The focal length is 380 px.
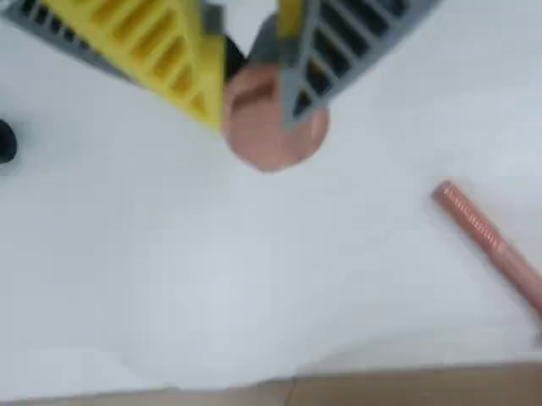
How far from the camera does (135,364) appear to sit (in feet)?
0.80

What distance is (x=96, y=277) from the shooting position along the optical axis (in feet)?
0.88

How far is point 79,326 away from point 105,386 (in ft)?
0.14

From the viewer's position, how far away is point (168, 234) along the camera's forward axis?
0.29 meters

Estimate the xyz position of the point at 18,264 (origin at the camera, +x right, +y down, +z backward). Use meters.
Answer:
(-0.169, 0.046, -0.268)

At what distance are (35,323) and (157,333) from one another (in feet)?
0.26

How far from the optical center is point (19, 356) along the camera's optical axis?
240 mm

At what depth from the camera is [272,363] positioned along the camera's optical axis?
0.815ft

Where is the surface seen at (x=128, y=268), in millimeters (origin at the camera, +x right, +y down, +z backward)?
(-94, 50, -273)

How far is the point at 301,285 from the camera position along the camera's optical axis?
0.28 meters

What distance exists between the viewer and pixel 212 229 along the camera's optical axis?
29.2cm

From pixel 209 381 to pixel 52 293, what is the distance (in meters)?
0.12

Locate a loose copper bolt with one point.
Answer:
(487, 241)

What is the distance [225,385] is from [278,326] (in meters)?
0.05

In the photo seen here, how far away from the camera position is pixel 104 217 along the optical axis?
29.0 centimetres
